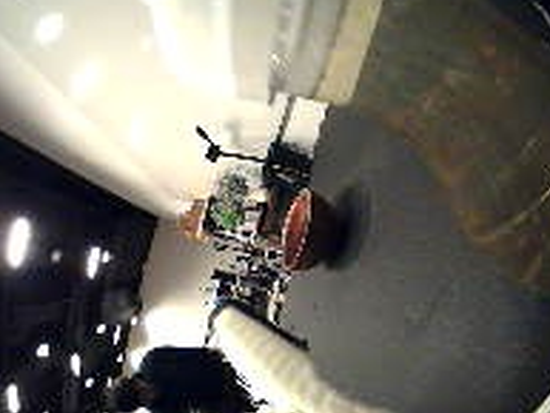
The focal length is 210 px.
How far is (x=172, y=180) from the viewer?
2.250m

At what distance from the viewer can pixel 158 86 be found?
852 mm

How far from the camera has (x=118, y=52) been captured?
2.054 feet

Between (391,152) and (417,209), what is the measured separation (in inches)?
5.23

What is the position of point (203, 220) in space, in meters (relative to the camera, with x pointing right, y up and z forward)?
(-0.806, -0.157, 2.432)

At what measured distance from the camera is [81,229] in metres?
3.060

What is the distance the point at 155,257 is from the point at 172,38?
6.403 meters

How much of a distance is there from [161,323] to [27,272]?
4.196 meters

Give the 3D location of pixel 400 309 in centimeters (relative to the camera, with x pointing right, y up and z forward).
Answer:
(15.9, -11.8, 24.0)

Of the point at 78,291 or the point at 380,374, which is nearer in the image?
the point at 380,374

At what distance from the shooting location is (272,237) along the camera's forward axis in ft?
5.035

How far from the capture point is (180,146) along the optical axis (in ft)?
4.712

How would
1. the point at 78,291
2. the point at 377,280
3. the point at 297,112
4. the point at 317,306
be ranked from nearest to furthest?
1. the point at 377,280
2. the point at 317,306
3. the point at 297,112
4. the point at 78,291

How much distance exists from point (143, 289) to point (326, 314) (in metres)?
6.695

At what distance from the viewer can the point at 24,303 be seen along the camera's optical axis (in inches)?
65.56

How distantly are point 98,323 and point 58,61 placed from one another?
17.717 feet

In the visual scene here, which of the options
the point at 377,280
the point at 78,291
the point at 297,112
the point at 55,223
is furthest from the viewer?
the point at 78,291

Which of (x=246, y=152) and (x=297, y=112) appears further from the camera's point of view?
(x=246, y=152)

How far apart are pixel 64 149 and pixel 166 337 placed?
5676 mm

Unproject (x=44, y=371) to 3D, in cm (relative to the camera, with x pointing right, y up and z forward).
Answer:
(-374.6, -282.2, 168.9)

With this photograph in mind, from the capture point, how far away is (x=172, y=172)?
1.969m

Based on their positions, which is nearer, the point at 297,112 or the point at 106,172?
the point at 297,112

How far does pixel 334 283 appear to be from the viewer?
1.443ft
